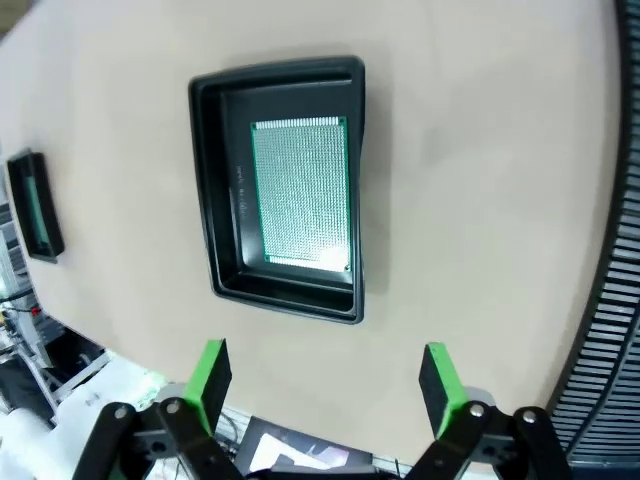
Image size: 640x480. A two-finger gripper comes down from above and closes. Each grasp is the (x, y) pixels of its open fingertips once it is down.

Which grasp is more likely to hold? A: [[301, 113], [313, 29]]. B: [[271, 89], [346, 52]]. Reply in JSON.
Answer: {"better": "A", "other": "too_narrow"}

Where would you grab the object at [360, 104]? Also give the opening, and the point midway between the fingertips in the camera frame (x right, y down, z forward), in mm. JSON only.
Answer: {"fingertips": [[340, 195], [388, 197]], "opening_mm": 36, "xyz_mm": [31, -37, 249]}

